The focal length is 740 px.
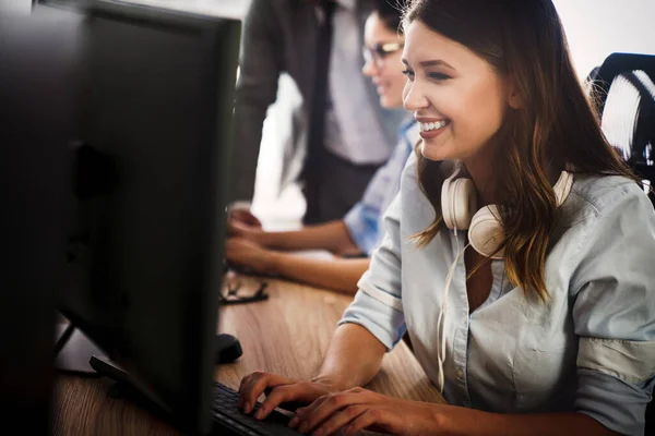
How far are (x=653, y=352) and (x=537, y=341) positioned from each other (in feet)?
0.48

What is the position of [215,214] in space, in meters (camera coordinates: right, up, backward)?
(-0.09, 0.00, -0.61)

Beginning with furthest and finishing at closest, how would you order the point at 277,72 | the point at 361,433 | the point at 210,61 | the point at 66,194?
1. the point at 277,72
2. the point at 361,433
3. the point at 66,194
4. the point at 210,61

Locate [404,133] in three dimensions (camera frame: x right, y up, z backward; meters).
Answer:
(0.17, 0.19, -1.68)

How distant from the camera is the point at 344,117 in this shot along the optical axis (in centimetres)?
232

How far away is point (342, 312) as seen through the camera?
4.60 ft

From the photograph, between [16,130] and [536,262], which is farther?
[536,262]

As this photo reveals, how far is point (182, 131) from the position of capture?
0.63 m

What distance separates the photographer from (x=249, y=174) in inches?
77.0

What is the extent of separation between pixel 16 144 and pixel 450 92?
567 mm

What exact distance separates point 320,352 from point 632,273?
1.65 feet

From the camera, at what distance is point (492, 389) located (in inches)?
42.9

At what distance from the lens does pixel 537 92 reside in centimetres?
98

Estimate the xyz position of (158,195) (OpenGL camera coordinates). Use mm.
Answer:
(-155, 21, -682)

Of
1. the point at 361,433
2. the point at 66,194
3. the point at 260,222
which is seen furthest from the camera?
the point at 260,222

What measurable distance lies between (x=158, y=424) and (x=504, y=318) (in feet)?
1.59

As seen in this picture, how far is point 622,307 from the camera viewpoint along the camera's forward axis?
92 cm

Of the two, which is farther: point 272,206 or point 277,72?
point 272,206

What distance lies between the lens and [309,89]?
92.0 inches

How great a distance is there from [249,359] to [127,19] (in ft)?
1.97

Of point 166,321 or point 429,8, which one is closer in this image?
point 166,321

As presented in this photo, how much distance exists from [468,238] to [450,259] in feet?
0.25

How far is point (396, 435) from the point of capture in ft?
3.02
